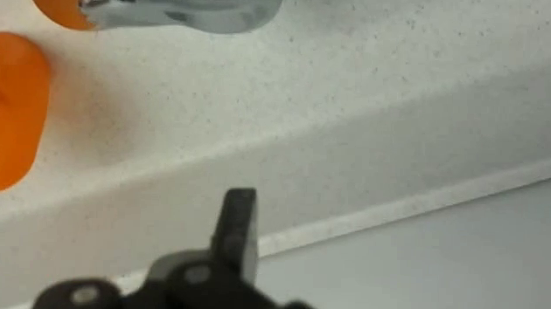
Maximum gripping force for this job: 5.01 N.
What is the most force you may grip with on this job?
5.01 N
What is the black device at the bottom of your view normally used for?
Gripping and picking up objects
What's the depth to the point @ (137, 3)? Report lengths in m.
0.207 m
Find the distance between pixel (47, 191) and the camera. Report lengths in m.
0.455 m
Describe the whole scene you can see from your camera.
A pale, speckled countertop-like surface with a thick front edge runs diagonally across the view, with a plain light grey area below it. A smooth orange object is cut off at the left, and a shiny grey object with more orange beside it is cut off at the top. Part of a black gripper shows at the bottom.
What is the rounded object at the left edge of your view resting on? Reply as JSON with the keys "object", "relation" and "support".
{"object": "orange object", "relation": "on", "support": "pale speckled surface"}
